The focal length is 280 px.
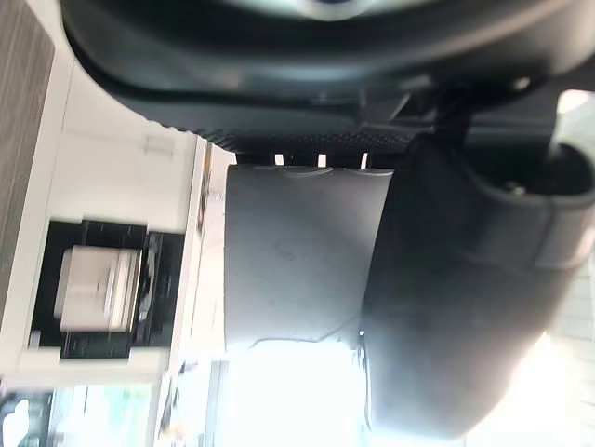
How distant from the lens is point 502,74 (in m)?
0.042

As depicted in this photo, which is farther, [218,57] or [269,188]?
[269,188]

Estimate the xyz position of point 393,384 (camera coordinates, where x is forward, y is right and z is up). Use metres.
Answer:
(0.065, 0.019, -0.034)

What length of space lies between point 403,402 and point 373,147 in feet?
0.205

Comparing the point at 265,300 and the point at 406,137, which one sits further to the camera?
the point at 265,300

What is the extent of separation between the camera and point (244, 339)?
0.086 meters

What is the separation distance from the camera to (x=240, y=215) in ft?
0.276

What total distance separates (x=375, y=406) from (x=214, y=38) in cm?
8.4

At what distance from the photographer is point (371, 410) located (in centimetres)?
7.1

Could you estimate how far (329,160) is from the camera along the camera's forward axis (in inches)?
3.59

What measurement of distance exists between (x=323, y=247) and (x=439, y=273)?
3.7cm

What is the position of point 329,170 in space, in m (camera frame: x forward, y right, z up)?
(0.088, 0.006, 0.021)

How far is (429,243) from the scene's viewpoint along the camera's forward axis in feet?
0.168

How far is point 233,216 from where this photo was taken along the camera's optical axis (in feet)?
0.276

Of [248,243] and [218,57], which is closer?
[218,57]

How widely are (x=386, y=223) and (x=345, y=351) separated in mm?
43

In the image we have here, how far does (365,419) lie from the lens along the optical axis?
75 millimetres
